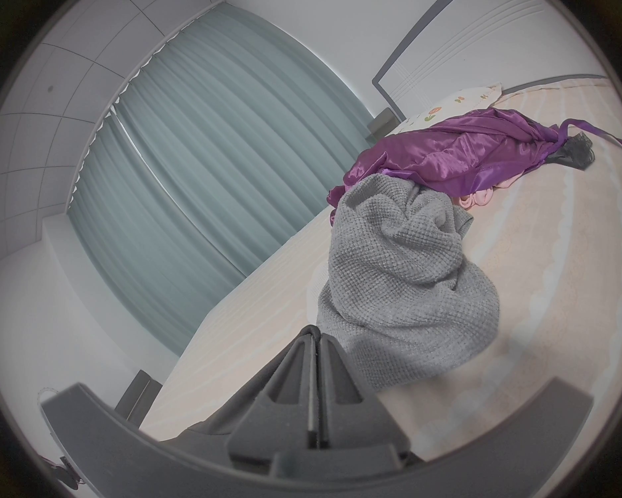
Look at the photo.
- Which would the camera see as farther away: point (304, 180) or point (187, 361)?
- Point (304, 180)
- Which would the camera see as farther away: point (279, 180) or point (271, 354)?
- Point (279, 180)
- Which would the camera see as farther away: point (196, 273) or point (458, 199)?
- Point (196, 273)
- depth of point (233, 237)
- 4.4 feet
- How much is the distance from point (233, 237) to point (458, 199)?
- 4.7 feet
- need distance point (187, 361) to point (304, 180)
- 4.4 feet
